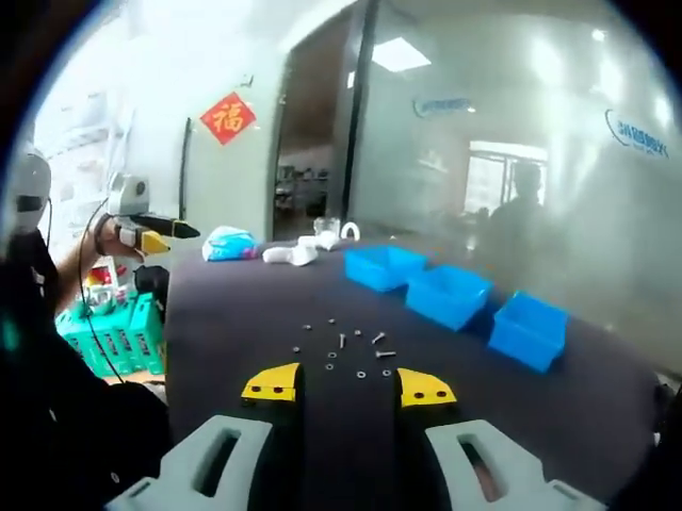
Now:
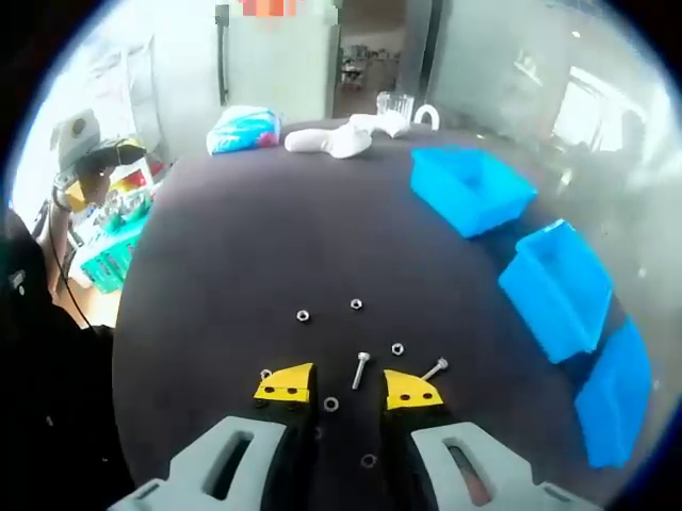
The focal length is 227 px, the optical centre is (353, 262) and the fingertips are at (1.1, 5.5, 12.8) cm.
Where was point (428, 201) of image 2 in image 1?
[358, 280]
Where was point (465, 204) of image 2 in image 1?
[379, 275]
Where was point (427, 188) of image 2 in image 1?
[356, 273]
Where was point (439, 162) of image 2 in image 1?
[362, 256]
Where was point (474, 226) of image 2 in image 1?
[386, 285]
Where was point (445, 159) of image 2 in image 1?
[365, 253]
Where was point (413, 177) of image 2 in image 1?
[347, 269]
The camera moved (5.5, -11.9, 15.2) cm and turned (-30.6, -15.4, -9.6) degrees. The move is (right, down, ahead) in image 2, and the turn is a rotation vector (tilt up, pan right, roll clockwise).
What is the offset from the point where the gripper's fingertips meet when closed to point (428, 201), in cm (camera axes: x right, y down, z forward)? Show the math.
In image 1: (358, 280)
Lens distortion: too large to triangulate
Depth by eye ≈ 25.8 cm
Right of the camera ≈ 9.2 cm
Down from the camera ≈ -7.4 cm
From the fingertips = (right, down, depth) - fingertips = (9.2, -7.4, 25.8) - (1.1, 5.5, 12.8) = (8.1, -12.9, 13.0) cm
Between the fingers? no
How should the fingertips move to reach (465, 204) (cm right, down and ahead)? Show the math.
In image 1: (379, 275)
Lens distortion: too large to triangulate
Depth by eye ≈ 21.0 cm
Right of the camera ≈ 11.6 cm
Down from the camera ≈ -6.0 cm
From the fingertips = (right, down, depth) - fingertips = (11.6, -6.0, 21.0) - (1.1, 5.5, 12.8) = (10.5, -11.5, 8.2) cm
Between the fingers? no
